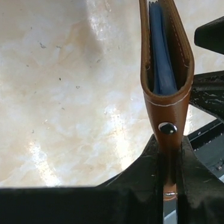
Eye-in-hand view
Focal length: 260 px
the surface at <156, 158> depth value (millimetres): 103
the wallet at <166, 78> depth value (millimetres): 92
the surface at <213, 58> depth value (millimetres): 294
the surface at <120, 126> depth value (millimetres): 282
